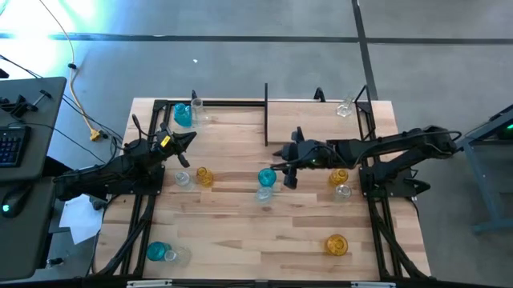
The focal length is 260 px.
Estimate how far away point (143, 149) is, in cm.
79.1
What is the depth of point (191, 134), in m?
0.91
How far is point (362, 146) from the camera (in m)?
0.70
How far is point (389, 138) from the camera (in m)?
0.68
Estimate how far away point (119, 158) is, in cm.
86.4
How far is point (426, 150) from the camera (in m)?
0.67
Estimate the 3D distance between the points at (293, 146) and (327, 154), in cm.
10.4
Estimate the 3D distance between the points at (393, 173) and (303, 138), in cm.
33.6
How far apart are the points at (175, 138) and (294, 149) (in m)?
0.43
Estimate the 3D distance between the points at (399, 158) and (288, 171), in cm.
36.3
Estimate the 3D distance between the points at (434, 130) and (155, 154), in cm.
84.5
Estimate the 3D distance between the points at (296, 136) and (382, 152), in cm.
25.4
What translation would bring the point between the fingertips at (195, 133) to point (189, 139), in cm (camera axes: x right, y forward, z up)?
-1.8, -1.8, -2.4
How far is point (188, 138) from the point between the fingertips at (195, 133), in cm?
3.5
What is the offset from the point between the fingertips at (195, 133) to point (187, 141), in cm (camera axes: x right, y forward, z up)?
-2.3, -2.1, -2.9
